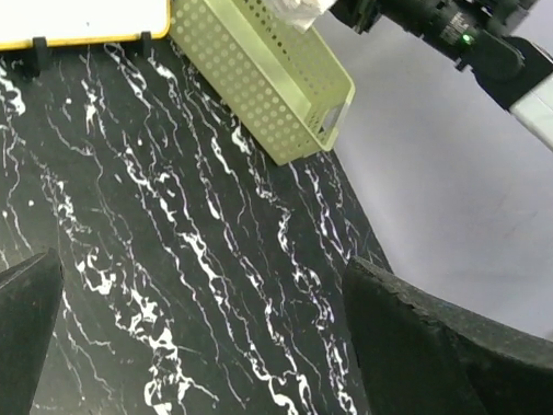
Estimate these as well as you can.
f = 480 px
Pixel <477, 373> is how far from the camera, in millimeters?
78 mm
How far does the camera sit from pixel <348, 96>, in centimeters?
78.0 cm
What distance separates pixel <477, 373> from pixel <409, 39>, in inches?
30.9 in
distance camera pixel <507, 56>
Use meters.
0.492 m
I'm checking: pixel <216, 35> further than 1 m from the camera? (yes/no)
No
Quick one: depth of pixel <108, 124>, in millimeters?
495 mm
